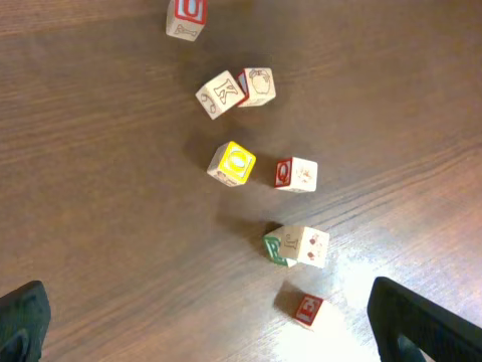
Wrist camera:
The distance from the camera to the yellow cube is 11.7 inches.
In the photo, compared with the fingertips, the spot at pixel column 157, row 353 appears lower.
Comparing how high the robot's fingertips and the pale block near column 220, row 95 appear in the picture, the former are lower.
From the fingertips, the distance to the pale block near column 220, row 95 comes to 9.3 inches.
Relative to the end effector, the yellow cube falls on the right.
